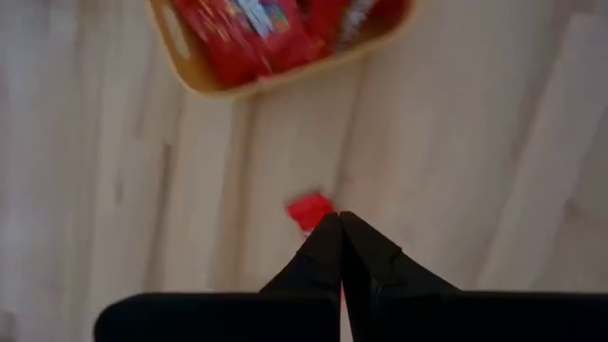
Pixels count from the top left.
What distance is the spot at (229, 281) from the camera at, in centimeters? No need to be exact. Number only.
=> 28
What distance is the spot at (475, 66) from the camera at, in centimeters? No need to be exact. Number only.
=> 23
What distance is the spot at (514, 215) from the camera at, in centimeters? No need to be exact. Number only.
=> 25
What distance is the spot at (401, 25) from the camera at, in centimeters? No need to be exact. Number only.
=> 22
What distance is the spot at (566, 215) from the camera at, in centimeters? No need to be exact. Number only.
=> 24
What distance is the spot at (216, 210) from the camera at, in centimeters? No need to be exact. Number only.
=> 26
